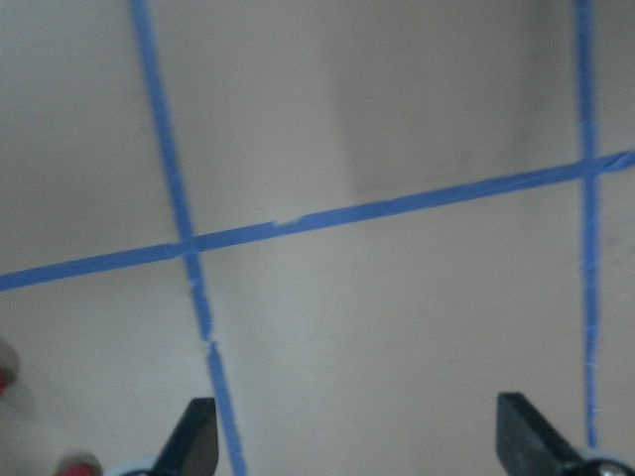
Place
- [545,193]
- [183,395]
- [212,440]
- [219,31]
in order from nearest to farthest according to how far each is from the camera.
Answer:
[212,440] < [219,31] < [545,193] < [183,395]

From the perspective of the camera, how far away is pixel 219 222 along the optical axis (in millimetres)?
279

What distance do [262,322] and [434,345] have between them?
111 millimetres

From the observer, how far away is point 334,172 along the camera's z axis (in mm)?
274

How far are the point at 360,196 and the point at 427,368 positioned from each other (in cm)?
12.1

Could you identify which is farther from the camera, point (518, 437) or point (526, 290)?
point (526, 290)

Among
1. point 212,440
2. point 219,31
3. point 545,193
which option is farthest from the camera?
point 545,193

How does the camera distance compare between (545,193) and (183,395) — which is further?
(183,395)

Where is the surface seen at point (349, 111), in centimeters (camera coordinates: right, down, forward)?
(1.8, -7.4, 26.6)

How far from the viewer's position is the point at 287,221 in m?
0.280

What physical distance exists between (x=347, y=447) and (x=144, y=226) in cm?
19.8

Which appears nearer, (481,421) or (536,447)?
(536,447)

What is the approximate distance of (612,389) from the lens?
1.002 feet

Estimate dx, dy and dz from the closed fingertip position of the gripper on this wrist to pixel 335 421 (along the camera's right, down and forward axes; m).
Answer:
(-0.001, 0.065, 0.148)

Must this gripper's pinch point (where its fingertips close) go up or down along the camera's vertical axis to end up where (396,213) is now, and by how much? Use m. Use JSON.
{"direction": "up", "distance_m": 0.073}

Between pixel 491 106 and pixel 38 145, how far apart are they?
26.5cm

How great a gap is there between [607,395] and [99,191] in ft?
1.153

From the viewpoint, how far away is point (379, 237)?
28.2 cm

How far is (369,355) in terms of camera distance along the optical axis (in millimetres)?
299

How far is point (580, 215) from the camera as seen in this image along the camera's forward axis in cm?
28.0

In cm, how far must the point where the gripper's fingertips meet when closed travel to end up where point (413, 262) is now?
14.0

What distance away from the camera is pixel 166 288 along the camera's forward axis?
28.8 cm

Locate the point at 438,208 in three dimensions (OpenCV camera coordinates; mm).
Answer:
(72, -19, 279)

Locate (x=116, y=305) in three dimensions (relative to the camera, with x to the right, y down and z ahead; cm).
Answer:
(-12.7, 4.2, 29.0)

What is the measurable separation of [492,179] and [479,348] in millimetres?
109

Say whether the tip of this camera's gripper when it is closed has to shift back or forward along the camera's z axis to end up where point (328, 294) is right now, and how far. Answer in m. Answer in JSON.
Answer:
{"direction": "forward", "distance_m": 0.129}

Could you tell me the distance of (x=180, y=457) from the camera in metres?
0.111
